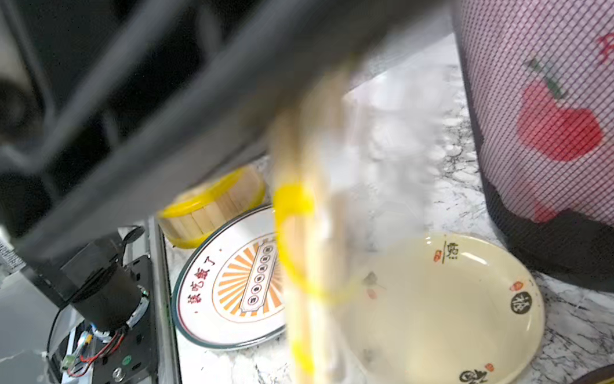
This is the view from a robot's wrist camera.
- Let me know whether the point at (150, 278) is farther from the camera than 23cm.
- yes
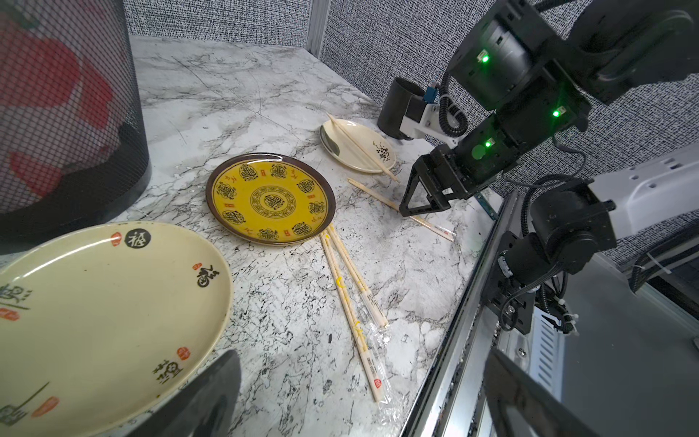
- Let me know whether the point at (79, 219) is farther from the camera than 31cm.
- no
